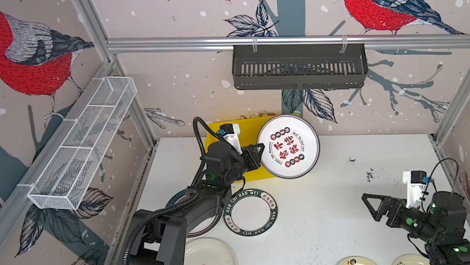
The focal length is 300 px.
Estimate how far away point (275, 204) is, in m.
1.02
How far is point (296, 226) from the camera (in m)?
0.99
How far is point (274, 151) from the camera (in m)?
0.94
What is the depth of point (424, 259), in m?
0.90
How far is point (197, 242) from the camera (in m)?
0.92
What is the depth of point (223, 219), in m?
0.99
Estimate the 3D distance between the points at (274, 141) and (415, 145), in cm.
64.8
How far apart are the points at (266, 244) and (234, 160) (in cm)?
30.4
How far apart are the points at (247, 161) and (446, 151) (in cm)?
90.1
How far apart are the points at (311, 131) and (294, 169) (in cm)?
13.3
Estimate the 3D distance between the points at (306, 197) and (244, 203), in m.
0.21
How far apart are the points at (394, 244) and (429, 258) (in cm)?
31.9
